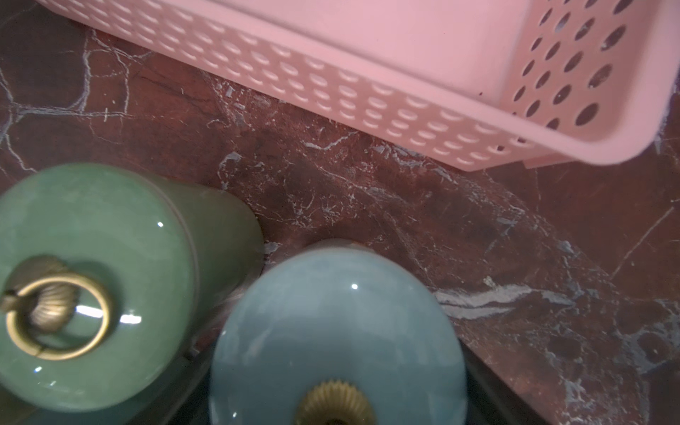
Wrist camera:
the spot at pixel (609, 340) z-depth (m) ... 0.16
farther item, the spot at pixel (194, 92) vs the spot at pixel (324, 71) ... spot at pixel (194, 92)
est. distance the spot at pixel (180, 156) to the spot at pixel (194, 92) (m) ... 0.04
